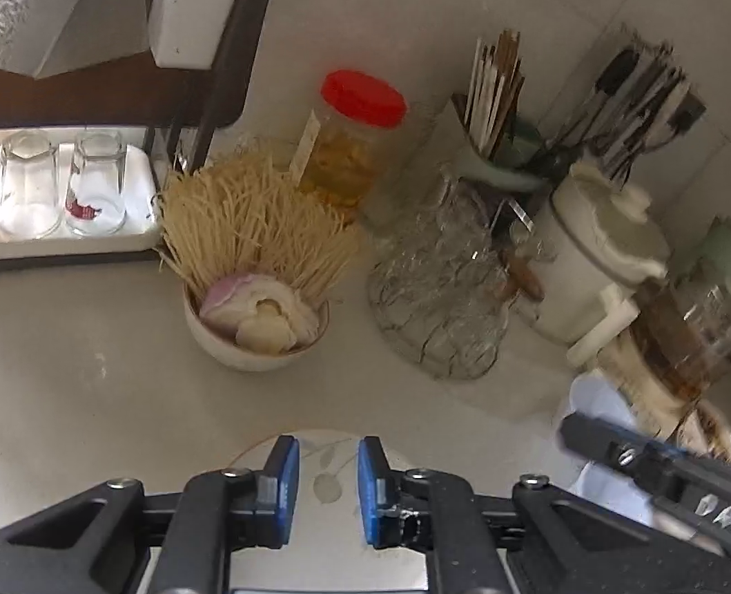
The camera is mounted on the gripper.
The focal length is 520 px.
Q: Which lies at the greater depth: point (482, 354) or point (209, 32)?
A: Point (482, 354)
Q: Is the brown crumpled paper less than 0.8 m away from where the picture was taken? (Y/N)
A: I can't tell, because I don't see any brown crumpled paper.
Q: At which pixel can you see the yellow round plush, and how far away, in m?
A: This image doesn't seem to have a yellow round plush in it.
Q: Where in the image do you see a red-lidded jar, and how far from the camera (in m)?
A: (351, 137), 0.515 m
Q: camera to point (435, 74) distance pls
[m]
A: 0.586 m
